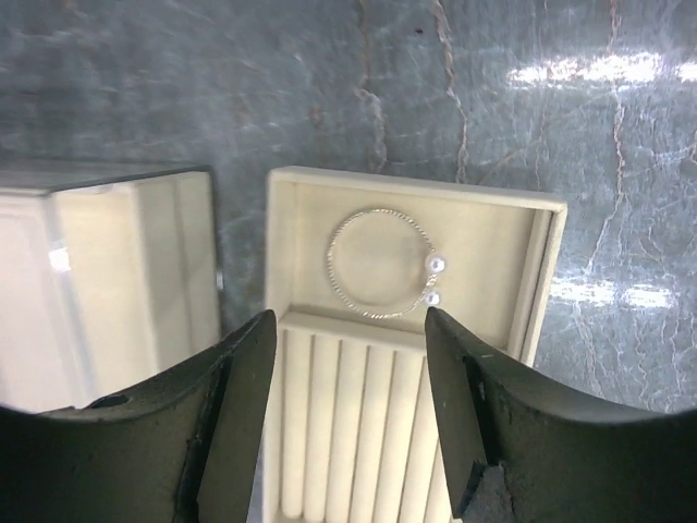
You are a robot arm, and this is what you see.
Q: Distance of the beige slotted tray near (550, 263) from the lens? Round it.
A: 0.19m
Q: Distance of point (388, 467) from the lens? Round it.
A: 0.25m
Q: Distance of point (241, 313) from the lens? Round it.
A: 0.26m
